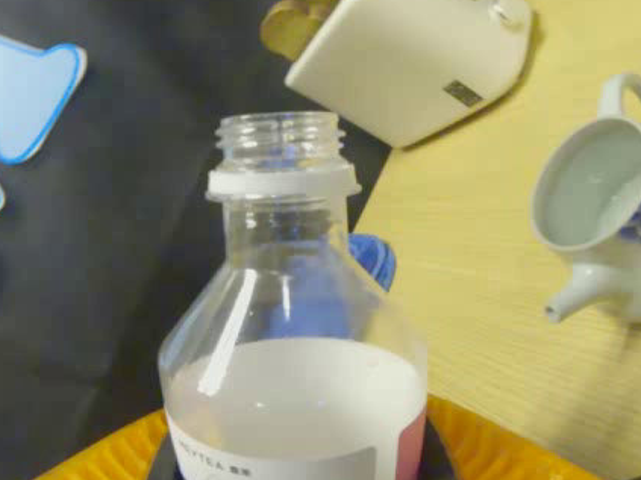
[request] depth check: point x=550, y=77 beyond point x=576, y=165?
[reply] Yes.
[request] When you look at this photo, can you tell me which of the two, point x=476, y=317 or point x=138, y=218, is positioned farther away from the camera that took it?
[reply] Point x=138, y=218.
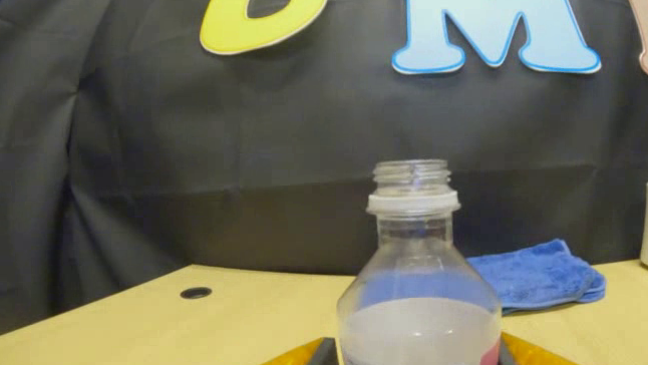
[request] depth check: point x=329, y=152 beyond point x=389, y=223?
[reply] Yes.
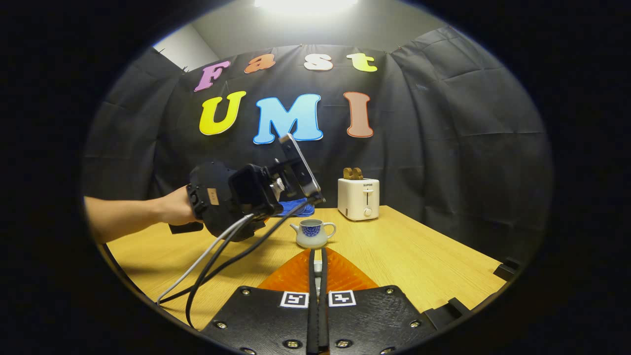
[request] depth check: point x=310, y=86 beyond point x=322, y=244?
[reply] Yes.
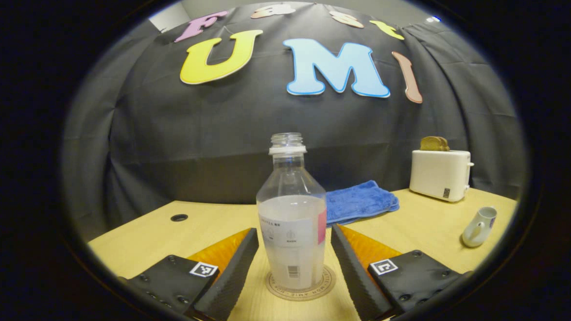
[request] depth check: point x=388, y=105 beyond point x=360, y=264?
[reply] Yes.
